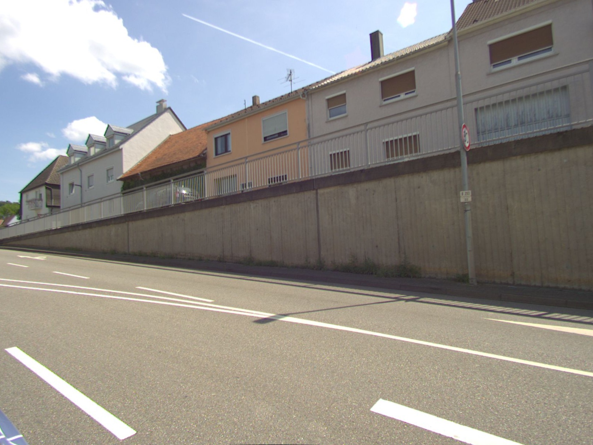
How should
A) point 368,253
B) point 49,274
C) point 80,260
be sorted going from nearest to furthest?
point 368,253, point 49,274, point 80,260

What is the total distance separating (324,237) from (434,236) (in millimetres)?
3188

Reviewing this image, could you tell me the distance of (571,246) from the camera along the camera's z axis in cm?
757

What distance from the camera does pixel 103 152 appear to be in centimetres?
3492

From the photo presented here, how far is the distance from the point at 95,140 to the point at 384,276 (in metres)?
36.3

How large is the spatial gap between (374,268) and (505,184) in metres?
3.66

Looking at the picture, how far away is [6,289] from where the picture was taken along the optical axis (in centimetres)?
927

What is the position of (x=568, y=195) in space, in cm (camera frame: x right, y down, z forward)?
(536, -52, 759)

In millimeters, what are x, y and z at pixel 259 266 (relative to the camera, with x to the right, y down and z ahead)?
(-1272, 1477, 12616)

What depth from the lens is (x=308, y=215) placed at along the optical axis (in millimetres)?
11561

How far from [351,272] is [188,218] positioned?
806 centimetres

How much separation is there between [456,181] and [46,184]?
4733 cm

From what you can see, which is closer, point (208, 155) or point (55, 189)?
point (208, 155)

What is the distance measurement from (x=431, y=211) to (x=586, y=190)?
9.63ft

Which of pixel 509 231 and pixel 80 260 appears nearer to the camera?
pixel 509 231

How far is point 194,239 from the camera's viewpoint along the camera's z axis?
1521cm

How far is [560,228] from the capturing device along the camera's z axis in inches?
302

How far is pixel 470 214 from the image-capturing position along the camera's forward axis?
8.35 metres

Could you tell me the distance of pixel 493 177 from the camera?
842 cm

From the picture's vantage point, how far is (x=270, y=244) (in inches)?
493

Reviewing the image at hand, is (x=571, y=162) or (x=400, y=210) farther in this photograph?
(x=400, y=210)

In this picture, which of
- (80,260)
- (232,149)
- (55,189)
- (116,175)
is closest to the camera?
(80,260)

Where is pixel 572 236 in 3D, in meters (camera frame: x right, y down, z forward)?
(5.42, 0.26, 7.58)
